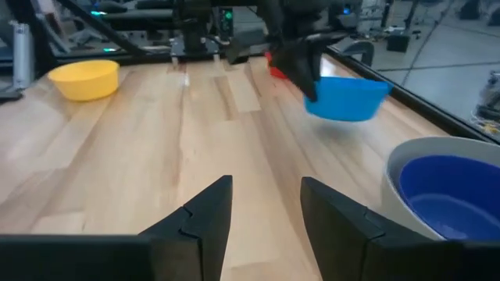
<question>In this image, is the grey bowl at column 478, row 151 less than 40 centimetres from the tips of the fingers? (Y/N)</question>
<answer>Y.</answer>
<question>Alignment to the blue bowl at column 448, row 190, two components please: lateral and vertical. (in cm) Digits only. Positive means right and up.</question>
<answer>(19.0, -7.8)</answer>
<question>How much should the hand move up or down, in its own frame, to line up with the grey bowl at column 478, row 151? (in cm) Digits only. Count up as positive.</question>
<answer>-3.8</answer>
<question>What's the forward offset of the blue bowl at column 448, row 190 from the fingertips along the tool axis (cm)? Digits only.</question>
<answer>12.2</answer>
